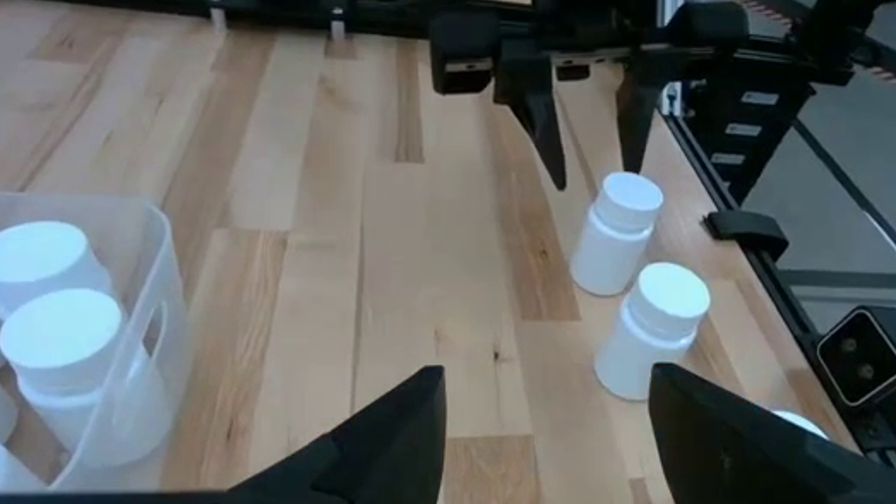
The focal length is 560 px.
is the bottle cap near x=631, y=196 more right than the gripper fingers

Yes.

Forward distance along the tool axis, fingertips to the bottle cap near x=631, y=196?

0.217 m.

